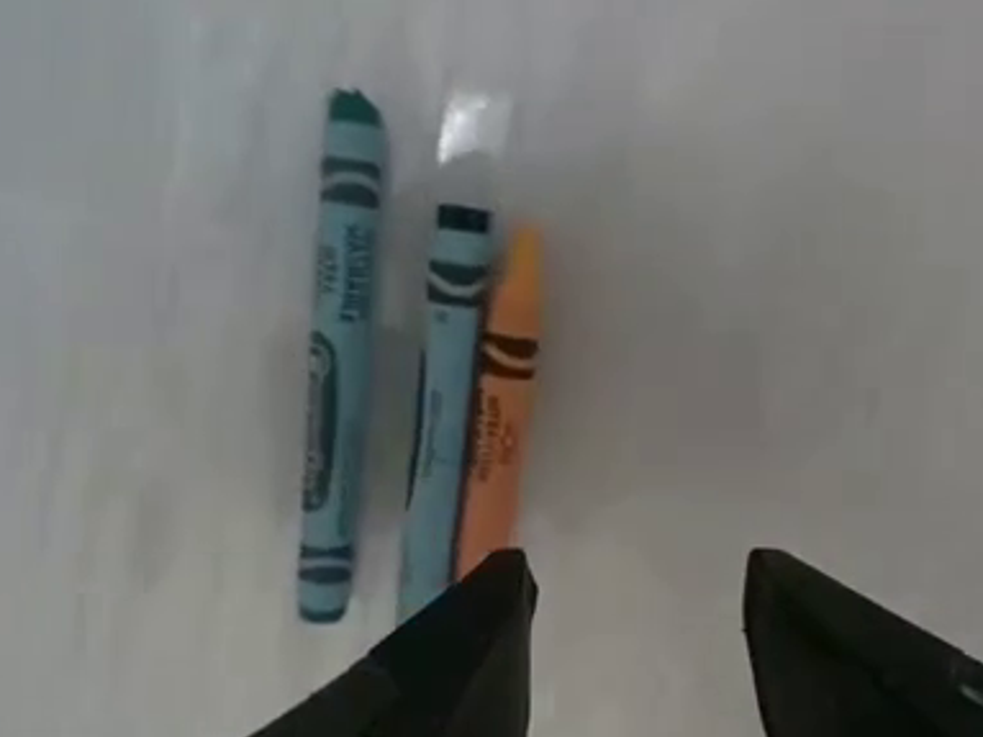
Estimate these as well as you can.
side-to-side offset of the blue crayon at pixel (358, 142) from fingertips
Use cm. 4.3 cm left
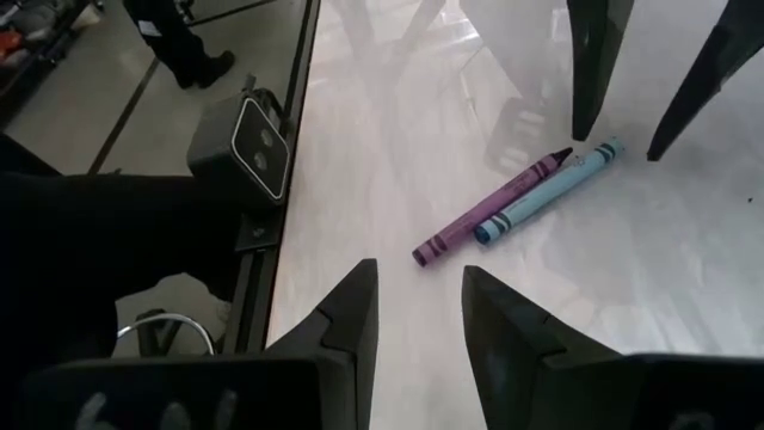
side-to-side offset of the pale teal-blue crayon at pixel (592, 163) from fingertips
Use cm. 8.8 cm right
